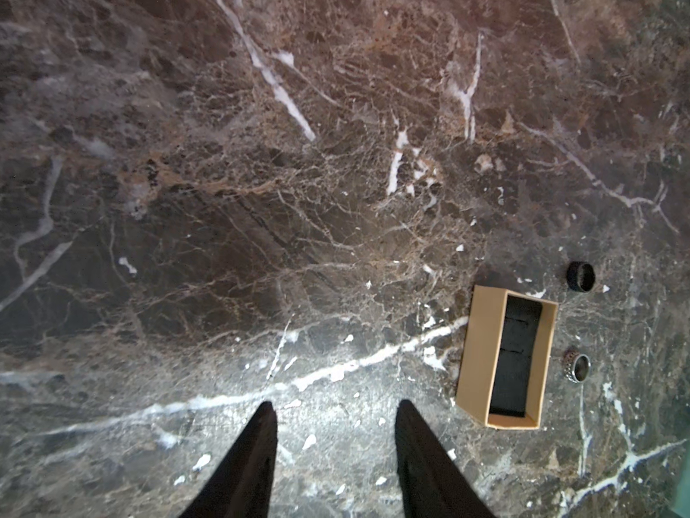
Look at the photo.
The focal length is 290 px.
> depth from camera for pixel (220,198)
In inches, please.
5.6 in
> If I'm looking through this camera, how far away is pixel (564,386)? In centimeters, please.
24.3 cm
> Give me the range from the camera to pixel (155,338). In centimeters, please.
13.3 cm
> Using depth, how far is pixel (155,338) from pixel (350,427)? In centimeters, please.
11.5 cm
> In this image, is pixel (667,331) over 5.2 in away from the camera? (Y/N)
Y
